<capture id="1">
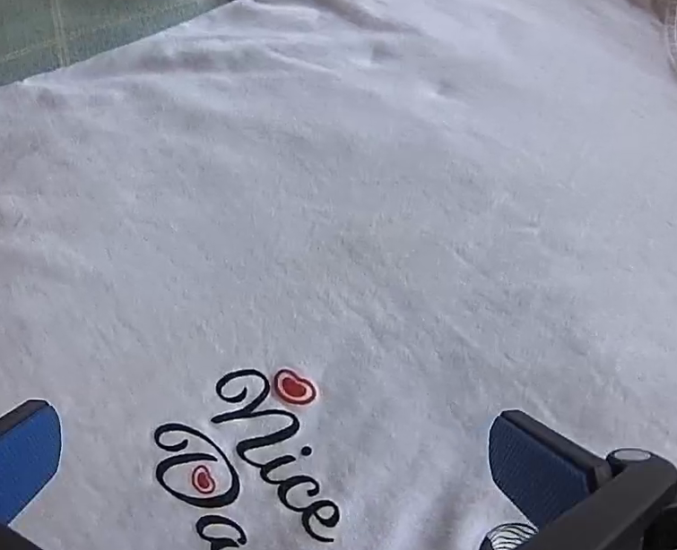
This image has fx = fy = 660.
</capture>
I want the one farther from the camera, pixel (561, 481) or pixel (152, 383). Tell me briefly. The farther one is pixel (152, 383).
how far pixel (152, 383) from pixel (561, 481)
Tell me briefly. Around 5.6 inches, point to point.
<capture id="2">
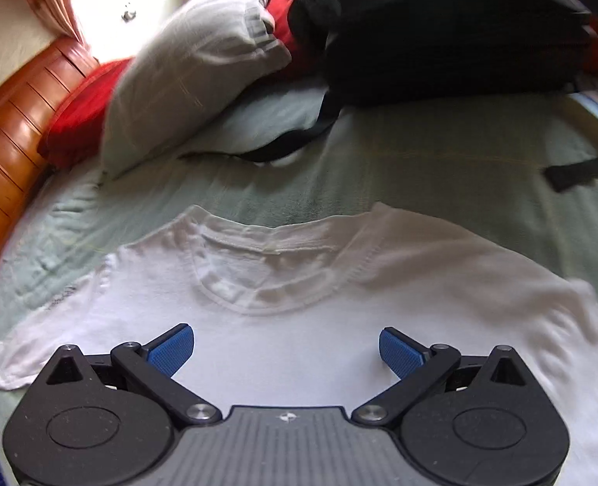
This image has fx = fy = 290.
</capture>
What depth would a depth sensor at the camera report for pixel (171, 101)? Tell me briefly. I'd estimate 13.5 inches.
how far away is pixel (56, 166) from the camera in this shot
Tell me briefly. Looks like 24.9 inches.
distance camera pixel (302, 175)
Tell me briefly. Its depth is about 10.1 inches.
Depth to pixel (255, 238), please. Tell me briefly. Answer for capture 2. It's 8.7 inches away.
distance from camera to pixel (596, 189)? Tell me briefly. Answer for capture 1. I'd say 9.7 inches.
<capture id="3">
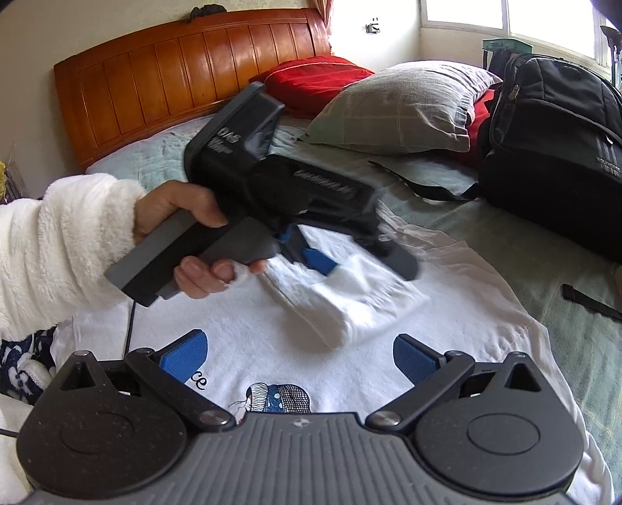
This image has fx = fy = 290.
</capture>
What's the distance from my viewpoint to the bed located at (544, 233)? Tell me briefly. 13.2 inches, roughly.
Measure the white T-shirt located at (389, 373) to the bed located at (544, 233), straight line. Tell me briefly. Roughly 14.3 inches in a straight line.
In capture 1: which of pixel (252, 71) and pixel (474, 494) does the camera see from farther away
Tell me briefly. Pixel (252, 71) is the farther one.
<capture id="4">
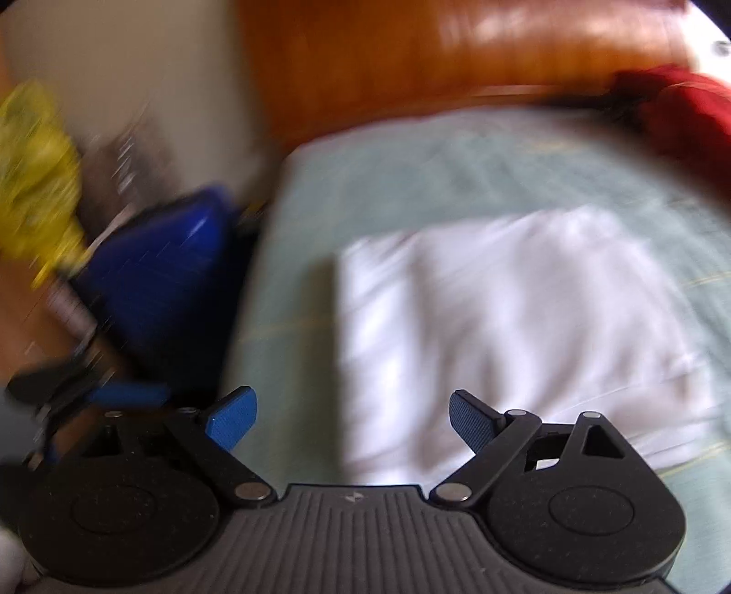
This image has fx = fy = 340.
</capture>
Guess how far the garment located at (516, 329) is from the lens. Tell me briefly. Around 7.3 inches.
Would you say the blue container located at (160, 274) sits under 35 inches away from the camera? yes
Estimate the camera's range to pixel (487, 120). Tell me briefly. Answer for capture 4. I'd estimate 21.8 inches.
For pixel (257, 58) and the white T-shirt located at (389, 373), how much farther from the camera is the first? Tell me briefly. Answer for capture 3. Just about 39.1 inches.
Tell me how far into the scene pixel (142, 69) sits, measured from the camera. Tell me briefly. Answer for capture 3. I'd estimate 37.0 inches.
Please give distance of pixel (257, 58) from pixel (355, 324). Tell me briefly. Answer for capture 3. Roughly 59.4 inches in a straight line.
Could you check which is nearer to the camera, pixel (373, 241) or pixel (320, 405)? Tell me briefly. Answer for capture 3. Pixel (373, 241) is closest.
